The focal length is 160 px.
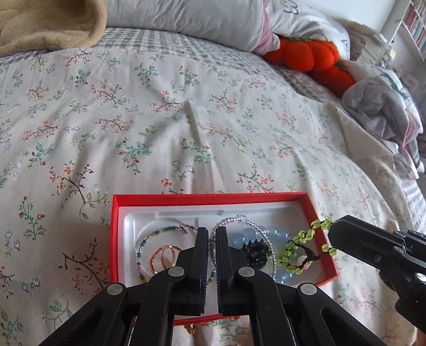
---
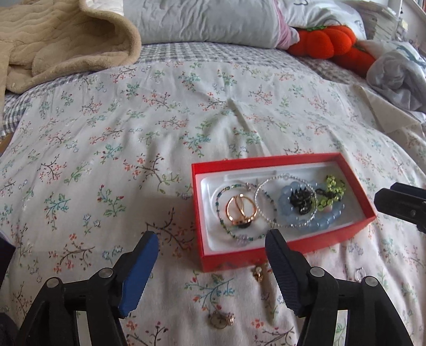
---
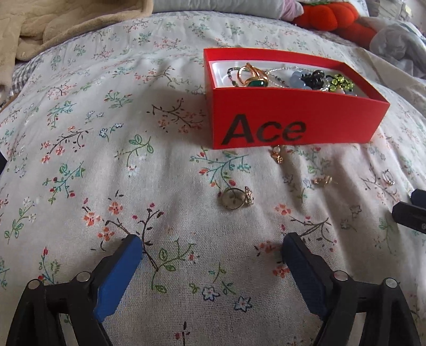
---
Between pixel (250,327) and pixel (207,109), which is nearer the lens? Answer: pixel (250,327)
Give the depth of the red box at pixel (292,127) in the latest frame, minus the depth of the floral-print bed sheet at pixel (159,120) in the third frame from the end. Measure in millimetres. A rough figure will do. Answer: -135
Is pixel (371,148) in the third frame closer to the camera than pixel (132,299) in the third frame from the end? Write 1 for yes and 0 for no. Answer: 0
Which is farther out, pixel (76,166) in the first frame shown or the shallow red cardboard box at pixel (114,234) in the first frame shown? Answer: pixel (76,166) in the first frame shown
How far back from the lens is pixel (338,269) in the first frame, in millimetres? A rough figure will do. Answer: 208
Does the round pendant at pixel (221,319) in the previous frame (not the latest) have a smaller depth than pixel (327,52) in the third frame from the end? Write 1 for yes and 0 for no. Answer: 1
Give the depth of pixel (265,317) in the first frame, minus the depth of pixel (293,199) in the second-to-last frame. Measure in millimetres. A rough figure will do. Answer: -127
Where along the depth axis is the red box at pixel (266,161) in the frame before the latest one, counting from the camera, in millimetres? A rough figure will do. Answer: 198
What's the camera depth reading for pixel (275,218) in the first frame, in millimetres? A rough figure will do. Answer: 175
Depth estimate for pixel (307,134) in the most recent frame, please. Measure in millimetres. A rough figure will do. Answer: 156
